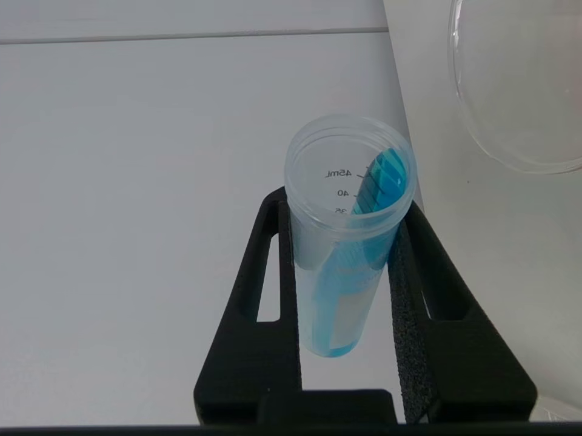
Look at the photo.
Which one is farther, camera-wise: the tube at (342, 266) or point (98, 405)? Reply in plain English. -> Of the tube at (342, 266) and point (98, 405), the one farther from the camera is point (98, 405).
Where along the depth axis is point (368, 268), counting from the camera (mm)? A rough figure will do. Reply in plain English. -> The camera is separated from point (368, 268) by 113 mm.
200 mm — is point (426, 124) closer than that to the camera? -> nope
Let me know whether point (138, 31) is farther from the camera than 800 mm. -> nope
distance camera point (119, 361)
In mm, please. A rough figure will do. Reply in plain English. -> From the lens, point (119, 361) is about 325 mm away.
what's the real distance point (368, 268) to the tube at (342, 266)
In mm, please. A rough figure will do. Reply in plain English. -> From point (368, 268) to the tube at (342, 266) it is 8 mm.
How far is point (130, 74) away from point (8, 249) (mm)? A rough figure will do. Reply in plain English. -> The direct distance between point (130, 74) and point (8, 249) works out to 182 mm.
